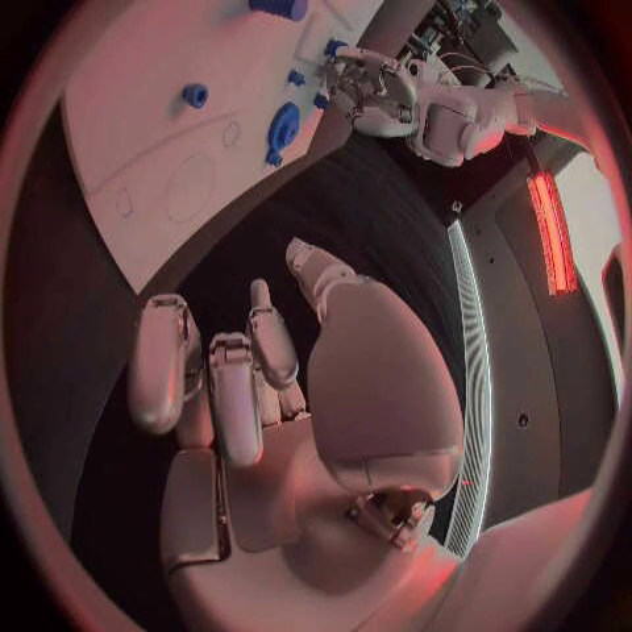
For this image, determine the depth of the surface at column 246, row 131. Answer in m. The surface at column 246, row 131 sits about 0.151 metres away.
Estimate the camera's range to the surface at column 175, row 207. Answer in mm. 130 millimetres, roughly.
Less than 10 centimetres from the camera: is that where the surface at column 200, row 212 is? no
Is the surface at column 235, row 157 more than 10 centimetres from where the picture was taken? yes
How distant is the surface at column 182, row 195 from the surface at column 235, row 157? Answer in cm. My estimate is 7.5 centimetres.
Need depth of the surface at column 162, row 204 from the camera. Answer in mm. Its depth is about 113 millimetres.
